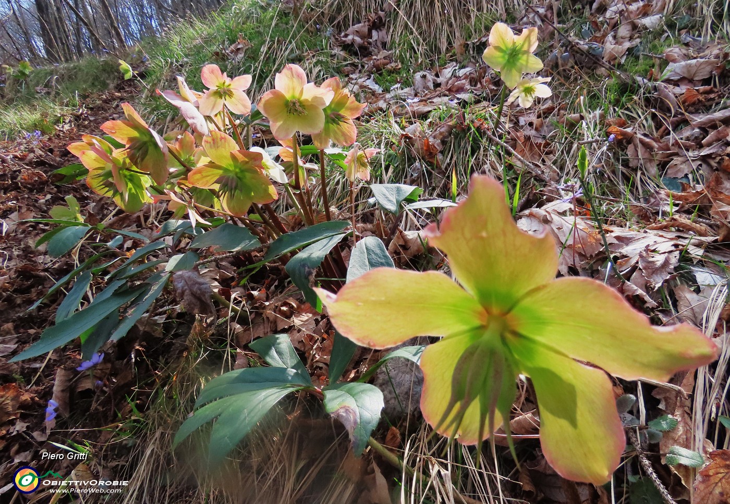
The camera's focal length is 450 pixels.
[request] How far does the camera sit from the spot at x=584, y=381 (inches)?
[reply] About 7.1 inches from the camera.
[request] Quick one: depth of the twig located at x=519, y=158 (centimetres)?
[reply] Estimated at 54.0 centimetres.
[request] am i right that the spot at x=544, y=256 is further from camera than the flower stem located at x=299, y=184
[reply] no
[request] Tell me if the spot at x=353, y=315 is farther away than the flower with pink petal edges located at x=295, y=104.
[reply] no
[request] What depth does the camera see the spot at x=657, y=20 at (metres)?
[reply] About 0.738 metres.
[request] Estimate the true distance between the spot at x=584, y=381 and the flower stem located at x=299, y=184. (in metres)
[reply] Best guess: 0.260 metres.
